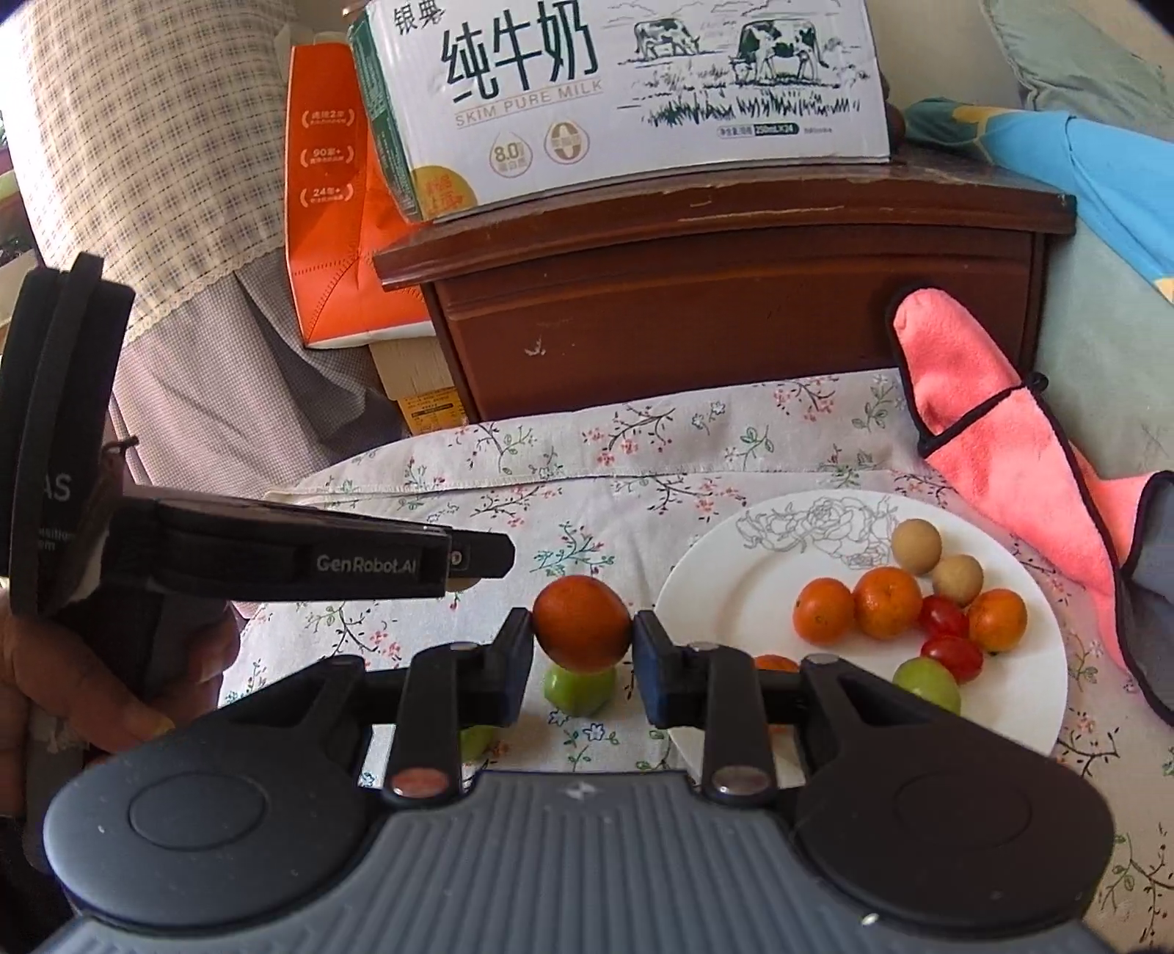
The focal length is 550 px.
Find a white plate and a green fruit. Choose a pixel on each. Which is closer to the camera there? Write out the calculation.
White plate: pixel (731, 591), depth ≈ 25.7 cm
Green fruit: pixel (577, 693), depth ≈ 21.6 cm
Comparison: 21.6 < 25.7
Closer to the camera: green fruit
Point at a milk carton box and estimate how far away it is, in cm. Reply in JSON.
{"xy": [491, 100], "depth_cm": 30.2}
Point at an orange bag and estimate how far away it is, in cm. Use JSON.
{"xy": [340, 207], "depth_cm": 44.7}
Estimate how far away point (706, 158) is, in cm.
30.7
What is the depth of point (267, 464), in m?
0.53
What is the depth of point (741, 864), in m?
0.04
